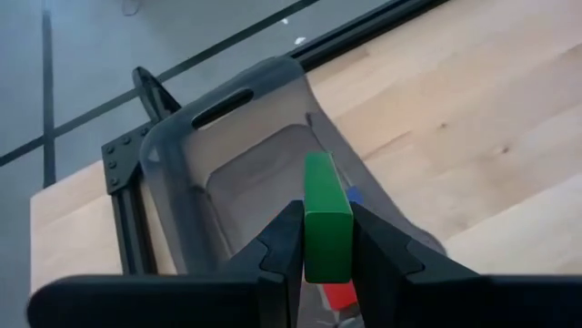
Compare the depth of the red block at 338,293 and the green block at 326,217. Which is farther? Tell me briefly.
The more distant is the red block.
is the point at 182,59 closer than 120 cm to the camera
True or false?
False
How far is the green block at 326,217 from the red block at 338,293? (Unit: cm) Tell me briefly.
Around 14.4 cm.
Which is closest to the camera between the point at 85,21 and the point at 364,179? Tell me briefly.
It looks like the point at 364,179 is nearer.
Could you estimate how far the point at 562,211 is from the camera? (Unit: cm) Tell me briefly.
Maybe 21.6 cm.
